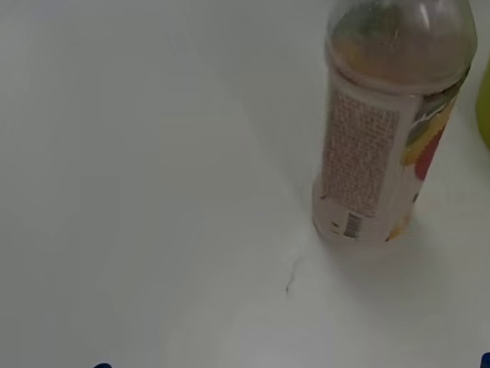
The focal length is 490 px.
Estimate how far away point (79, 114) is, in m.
0.371
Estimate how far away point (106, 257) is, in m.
0.308
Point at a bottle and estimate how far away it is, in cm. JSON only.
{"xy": [397, 70], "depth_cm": 19.9}
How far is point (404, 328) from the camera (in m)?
0.298
